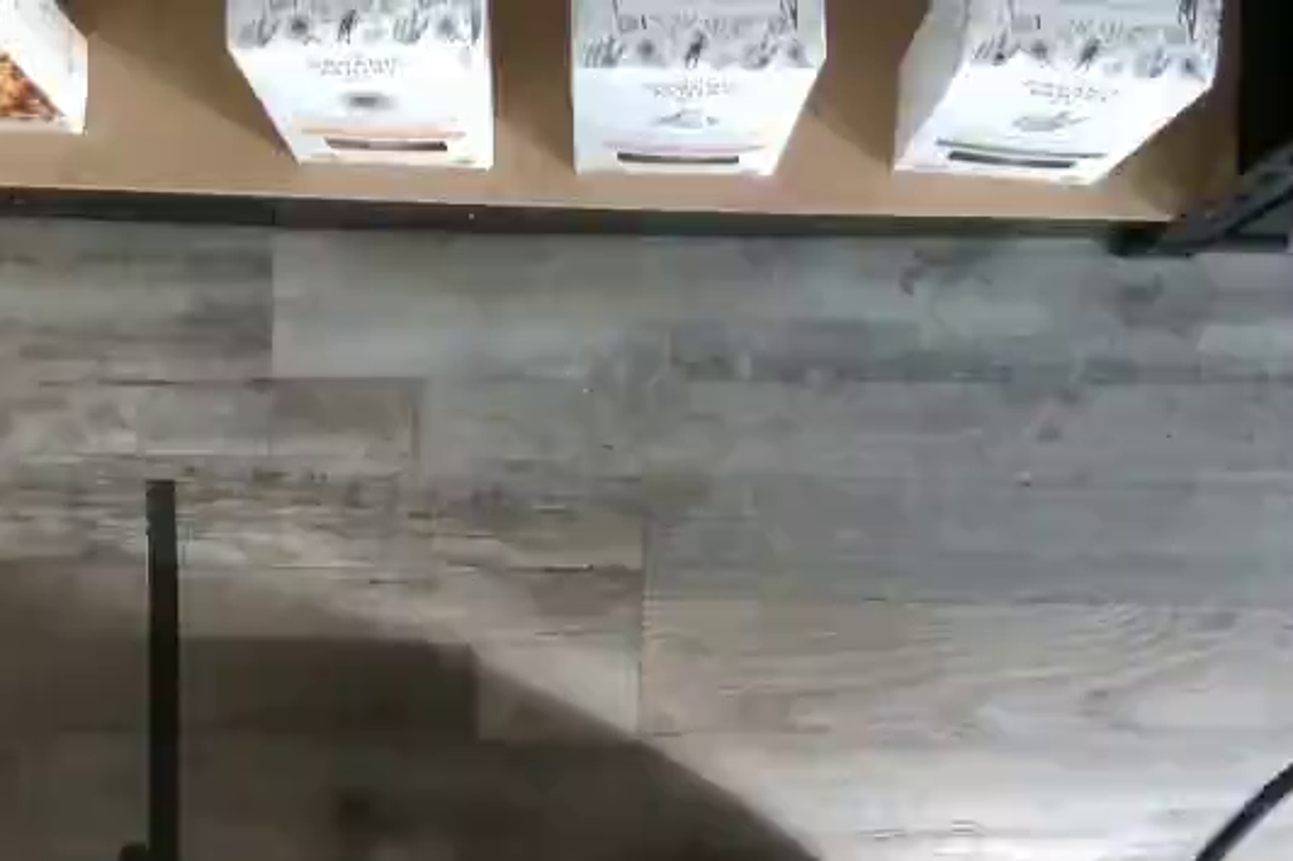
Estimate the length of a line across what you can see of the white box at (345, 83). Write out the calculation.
Real size ≈ 12.4 cm
Endpoints: (251, 83), (492, 83)
Apparent size = 492 − 251 = 241 px
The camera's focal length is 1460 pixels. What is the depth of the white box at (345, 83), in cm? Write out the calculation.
Depth = focal length × real size ÷ apparent size = 1460 × 12.4 ÷ 241 = 75.1 cm
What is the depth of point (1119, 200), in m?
0.883
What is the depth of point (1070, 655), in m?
0.952
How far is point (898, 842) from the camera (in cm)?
95.4
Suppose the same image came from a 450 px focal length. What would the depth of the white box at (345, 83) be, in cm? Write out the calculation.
Depth = focal length × real size ÷ apparent size = 450 × 12.4 ÷ 241 = 23.2 cm
